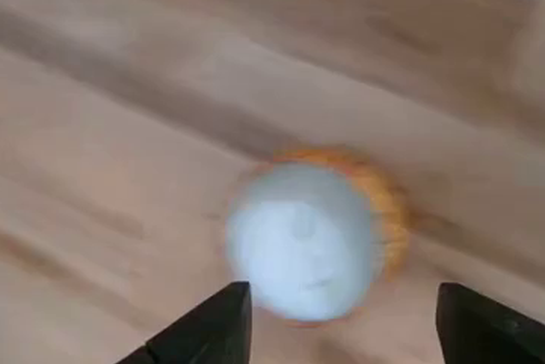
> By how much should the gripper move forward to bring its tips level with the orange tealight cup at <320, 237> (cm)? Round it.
about 5 centimeters
